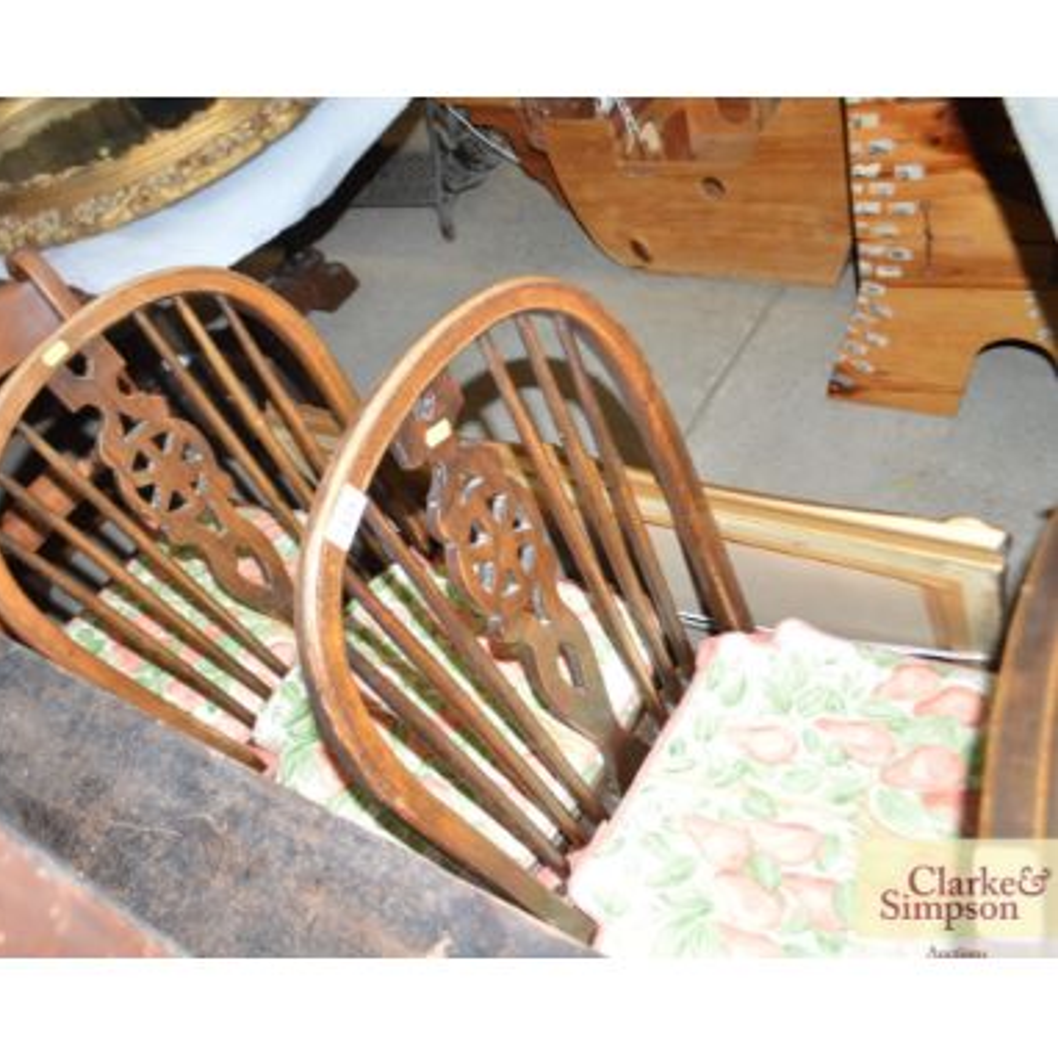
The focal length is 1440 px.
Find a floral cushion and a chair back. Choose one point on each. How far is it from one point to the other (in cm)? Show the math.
Floral cushion: at (779, 799), depth ~ 125.6 cm
Chair back: at (508, 585), depth ~ 114.4 cm
Offset across the image ~ 31.1 cm
Depth offset = 125.6 - 114.4 = 11.2 cm
Distance = sqrt(offset across the image**2 + depth offset**2) = sqrt(31.1**2 + 11.2**2) = 33.1 cm
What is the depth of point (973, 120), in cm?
173.5
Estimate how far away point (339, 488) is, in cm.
99.9
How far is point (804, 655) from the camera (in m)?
1.324
